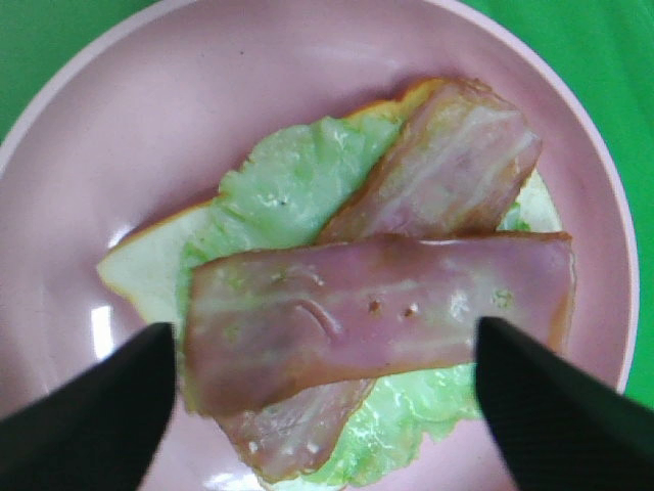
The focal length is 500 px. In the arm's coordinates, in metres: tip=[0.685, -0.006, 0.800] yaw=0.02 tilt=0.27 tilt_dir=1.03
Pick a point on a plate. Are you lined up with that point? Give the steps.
Plate: at (130, 137)
Spot straight below the gripper: (309, 319)
Offset right in the picture: about -0.054 m
Offset up in the picture: about 0.051 m
Picture right, in the arm's axes = (cos(yaw), sin(yaw)) = (cos(0.02), sin(0.02)) = (1.000, 0.020)
Picture up, in the arm's axes = (-sin(yaw), cos(yaw)) = (-0.020, 1.000)
Move = offset right * picture right + offset up * picture up = -0.054 * (1.000, 0.020) + 0.051 * (-0.020, 1.000) = (-0.055, 0.050) m
New position = tip + move = (0.685, -0.006) + (-0.055, 0.050) = (0.630, 0.044) m
Length of the move = sqrt((-0.055)^2 + 0.050^2) = 0.074 m
Lined up (within 0.02 m)? 0.074 >= 0.02, so no
